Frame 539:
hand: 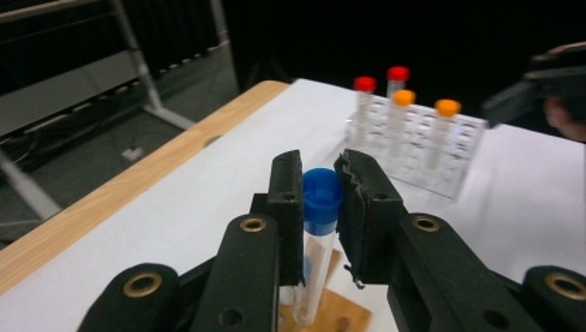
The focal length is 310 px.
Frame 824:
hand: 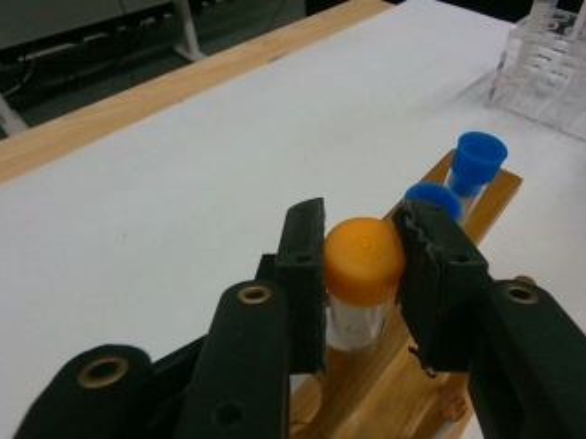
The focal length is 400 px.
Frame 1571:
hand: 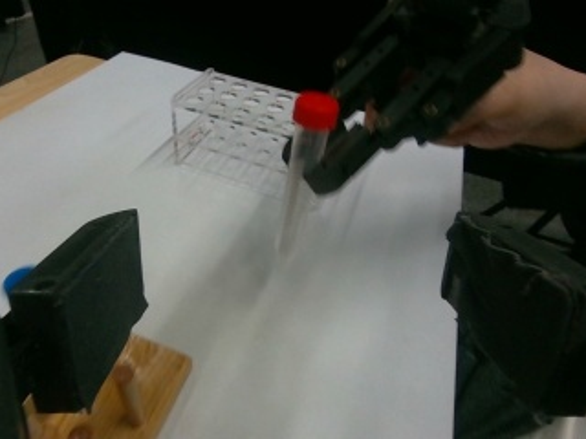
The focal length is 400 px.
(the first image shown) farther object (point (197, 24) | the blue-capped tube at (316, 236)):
Point (197, 24).
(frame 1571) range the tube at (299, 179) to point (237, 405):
0.14 m.
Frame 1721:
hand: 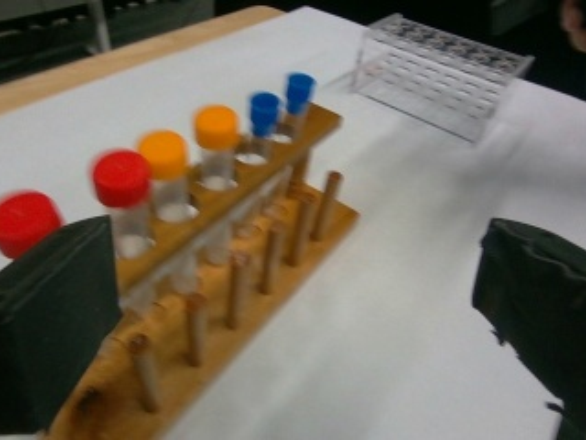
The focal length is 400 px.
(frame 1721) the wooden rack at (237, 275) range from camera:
0.19 m.
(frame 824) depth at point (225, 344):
0.06 m.
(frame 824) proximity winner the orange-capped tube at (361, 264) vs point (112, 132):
The orange-capped tube at (361, 264).
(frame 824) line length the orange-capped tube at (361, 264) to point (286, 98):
0.33 m.
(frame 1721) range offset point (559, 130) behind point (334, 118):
0.20 m.
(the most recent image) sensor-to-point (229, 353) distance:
0.22 m.
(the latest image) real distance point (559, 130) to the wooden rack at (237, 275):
0.45 m.
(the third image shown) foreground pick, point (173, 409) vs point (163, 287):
Point (173, 409).
